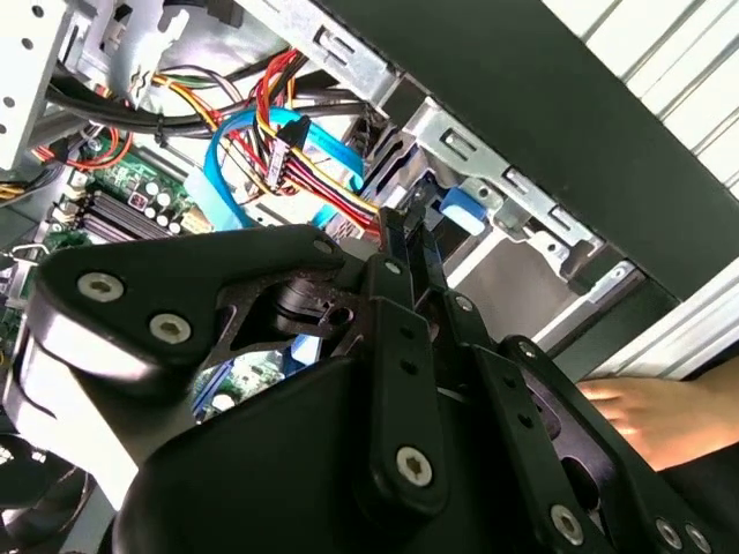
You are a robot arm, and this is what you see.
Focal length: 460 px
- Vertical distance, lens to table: 12.2 in.
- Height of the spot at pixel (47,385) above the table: 10.0 in.
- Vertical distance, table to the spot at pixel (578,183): 6.8 in.
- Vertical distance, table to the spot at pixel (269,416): 10.2 in.
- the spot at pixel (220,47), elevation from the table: 0.0 in.
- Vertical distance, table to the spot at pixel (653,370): 0.0 in.
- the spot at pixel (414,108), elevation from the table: 6.5 in.
